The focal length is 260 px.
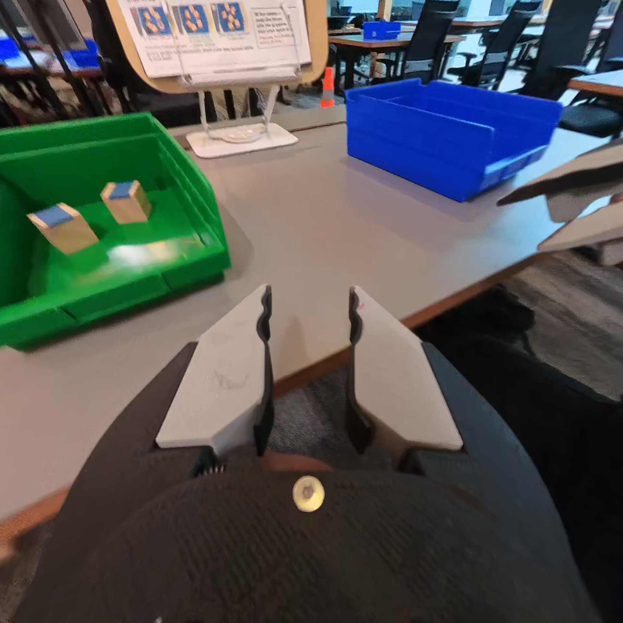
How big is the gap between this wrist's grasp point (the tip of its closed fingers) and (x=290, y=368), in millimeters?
95

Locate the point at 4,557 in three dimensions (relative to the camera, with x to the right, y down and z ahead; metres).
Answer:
(-0.233, 0.187, 0.199)

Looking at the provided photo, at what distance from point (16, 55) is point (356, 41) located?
2475 mm

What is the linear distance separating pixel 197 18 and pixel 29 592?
62.5 centimetres

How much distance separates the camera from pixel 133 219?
0.363 metres

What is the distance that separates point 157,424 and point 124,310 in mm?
244

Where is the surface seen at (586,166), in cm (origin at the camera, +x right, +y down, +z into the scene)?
(23.7, -12.4, 22.5)

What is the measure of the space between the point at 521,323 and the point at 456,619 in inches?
51.10

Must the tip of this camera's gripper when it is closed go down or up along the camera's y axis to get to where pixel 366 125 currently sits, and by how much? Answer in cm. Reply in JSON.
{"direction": "up", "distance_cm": 31.8}

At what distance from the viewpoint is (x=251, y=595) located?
0.127 feet

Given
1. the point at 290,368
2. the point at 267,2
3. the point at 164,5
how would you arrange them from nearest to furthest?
the point at 290,368
the point at 164,5
the point at 267,2

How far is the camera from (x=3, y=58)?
148.3 centimetres

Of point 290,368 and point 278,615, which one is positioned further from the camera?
point 290,368

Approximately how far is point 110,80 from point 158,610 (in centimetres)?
229.4

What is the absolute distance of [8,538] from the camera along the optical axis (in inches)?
6.61

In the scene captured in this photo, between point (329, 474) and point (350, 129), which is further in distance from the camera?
point (350, 129)

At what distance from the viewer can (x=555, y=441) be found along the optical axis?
29.6 centimetres

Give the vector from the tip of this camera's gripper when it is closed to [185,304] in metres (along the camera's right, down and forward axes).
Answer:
(-0.129, 0.007, 0.117)

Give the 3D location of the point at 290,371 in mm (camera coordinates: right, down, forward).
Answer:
(-18, 51, 219)

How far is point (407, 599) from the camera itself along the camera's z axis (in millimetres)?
38

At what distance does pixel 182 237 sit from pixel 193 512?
358mm

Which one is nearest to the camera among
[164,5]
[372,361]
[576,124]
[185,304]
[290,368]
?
[372,361]

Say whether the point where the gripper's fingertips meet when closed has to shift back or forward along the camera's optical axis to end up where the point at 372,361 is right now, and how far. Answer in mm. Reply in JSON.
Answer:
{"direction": "back", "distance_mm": 68}

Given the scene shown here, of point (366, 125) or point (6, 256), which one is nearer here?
point (6, 256)

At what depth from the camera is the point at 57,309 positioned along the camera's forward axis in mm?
203

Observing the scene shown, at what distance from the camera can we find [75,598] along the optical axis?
3.8cm

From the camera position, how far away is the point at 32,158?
335mm
